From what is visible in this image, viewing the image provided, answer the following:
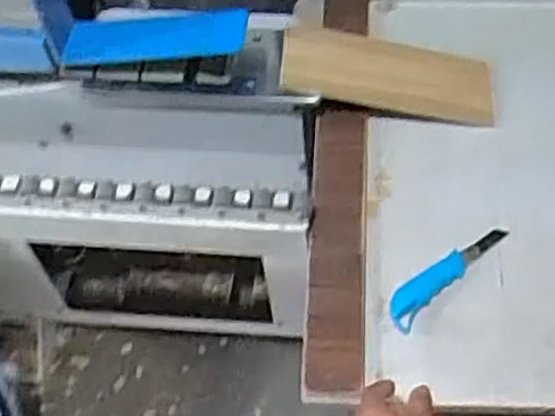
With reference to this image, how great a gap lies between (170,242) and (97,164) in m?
0.293

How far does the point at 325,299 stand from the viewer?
0.957m

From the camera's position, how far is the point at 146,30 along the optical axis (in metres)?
1.130

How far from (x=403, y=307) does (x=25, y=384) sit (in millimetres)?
1245

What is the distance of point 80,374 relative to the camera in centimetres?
190.7

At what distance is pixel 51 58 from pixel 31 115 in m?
0.132

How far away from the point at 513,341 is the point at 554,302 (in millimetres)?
81

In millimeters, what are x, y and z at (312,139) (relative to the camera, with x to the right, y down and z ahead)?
(49, -97, 1109)

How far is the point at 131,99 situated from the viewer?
1.160 meters

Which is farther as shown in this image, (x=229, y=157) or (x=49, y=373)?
(x=49, y=373)

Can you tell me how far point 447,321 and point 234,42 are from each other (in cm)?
46.7

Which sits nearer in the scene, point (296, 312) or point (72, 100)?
point (72, 100)

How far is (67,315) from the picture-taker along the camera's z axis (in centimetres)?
182.6

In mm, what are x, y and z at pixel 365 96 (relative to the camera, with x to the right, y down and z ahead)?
(125, -159, 1118)

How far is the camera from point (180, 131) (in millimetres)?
1201

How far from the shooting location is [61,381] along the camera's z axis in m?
1.903

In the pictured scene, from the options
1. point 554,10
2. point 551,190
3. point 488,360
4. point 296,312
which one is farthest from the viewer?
point 296,312

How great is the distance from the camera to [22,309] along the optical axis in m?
1.796

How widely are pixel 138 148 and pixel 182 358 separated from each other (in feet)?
2.557

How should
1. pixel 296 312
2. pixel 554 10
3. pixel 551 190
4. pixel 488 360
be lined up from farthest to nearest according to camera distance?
pixel 296 312 > pixel 554 10 > pixel 551 190 > pixel 488 360

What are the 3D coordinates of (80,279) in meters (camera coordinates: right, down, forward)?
(-0.494, 0.178, 1.994)

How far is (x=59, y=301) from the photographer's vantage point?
1806mm
